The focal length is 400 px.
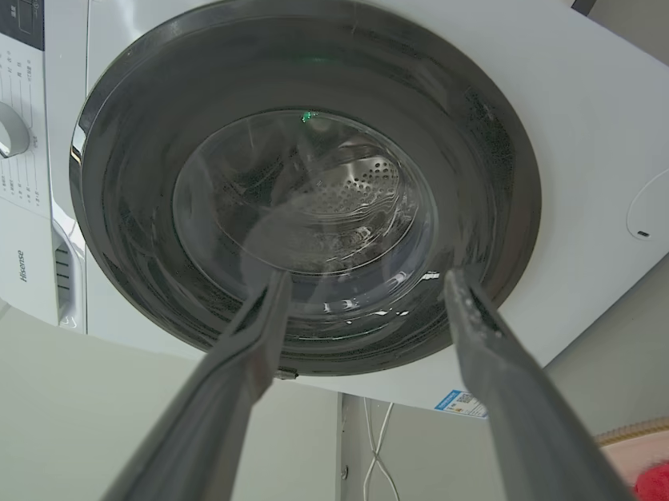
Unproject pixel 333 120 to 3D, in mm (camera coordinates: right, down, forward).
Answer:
(-2, -127, 386)

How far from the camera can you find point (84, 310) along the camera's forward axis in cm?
53.7

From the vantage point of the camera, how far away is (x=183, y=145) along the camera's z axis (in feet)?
1.237

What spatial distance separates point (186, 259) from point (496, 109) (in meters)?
0.380

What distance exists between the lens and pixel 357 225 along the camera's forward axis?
50.9 centimetres

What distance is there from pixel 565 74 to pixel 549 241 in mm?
198

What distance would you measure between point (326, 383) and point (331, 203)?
0.292 m

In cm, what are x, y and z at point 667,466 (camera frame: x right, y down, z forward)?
(34.6, 22.5, 36.8)

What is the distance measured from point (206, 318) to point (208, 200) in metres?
0.165

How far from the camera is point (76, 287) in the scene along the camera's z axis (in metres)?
0.519

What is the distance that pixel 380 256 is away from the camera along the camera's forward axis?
1.746 feet

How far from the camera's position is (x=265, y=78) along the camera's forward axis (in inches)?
13.05

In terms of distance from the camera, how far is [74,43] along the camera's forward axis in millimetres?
368

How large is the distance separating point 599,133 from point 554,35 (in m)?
0.121

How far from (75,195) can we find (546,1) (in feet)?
1.544

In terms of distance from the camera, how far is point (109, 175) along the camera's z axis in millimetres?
385

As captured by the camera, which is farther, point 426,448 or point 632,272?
point 426,448

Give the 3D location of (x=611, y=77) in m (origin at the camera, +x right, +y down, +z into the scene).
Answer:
(0.268, -0.169, 0.361)

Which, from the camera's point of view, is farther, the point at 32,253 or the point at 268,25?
the point at 32,253

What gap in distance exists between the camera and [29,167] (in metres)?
0.437

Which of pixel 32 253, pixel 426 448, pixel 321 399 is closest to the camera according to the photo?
pixel 32 253

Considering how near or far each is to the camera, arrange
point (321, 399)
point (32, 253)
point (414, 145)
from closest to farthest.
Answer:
point (414, 145) → point (32, 253) → point (321, 399)

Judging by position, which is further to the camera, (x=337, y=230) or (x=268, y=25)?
(x=337, y=230)
